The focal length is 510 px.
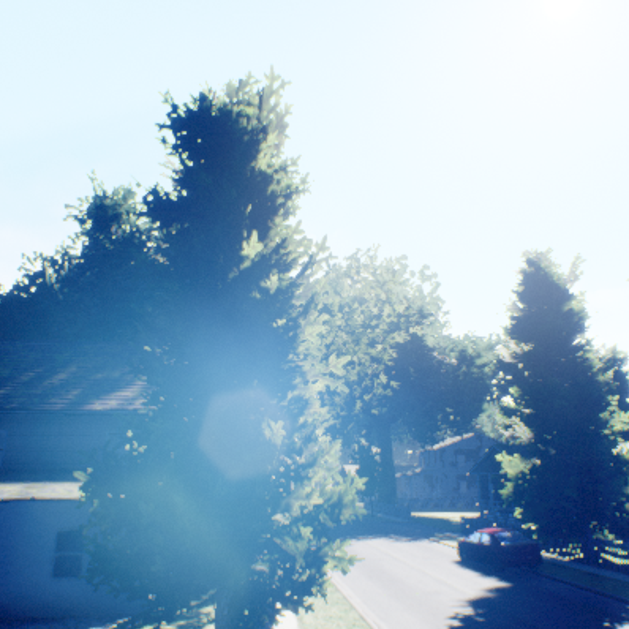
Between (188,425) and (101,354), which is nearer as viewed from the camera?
(188,425)

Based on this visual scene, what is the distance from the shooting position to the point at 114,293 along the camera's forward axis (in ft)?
110

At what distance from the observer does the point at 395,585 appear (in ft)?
62.4

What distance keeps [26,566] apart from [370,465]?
41366 millimetres

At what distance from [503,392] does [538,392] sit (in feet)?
96.3

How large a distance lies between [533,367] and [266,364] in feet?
58.2

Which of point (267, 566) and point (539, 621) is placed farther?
point (539, 621)

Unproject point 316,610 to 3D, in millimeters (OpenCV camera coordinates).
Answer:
(71, 9089, 15030)

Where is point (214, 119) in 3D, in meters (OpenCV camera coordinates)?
(-2.79, -5.39, 14.37)

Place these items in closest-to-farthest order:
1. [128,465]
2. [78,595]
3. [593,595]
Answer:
[128,465] < [78,595] < [593,595]

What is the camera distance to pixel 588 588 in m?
17.8

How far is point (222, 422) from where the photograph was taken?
492 inches

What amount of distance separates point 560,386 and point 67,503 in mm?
22405

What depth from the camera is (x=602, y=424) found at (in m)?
24.5

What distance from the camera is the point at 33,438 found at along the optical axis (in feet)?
69.6

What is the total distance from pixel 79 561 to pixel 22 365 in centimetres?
1237

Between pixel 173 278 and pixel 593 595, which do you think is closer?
pixel 173 278

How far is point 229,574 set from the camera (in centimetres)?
1019

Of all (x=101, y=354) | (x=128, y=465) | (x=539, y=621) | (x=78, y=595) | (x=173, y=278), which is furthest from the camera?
(x=101, y=354)

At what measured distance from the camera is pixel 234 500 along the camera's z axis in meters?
11.1

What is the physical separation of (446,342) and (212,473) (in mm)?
48534

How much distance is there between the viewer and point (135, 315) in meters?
33.0

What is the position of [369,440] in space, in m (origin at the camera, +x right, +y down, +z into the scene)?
(7.58, 17.65, 69.56)
